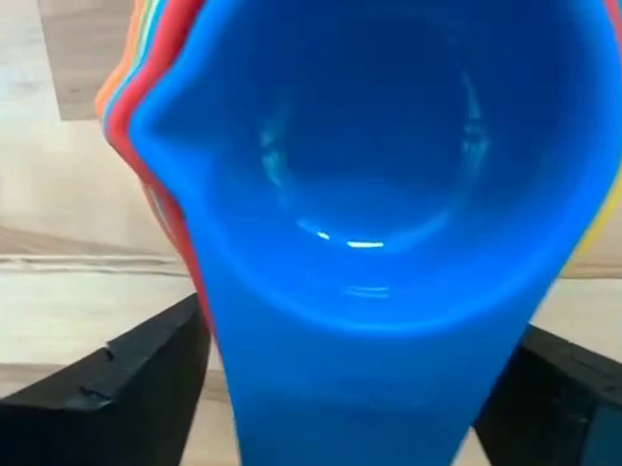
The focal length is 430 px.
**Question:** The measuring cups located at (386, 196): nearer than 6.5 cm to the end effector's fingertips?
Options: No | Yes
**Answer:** Yes

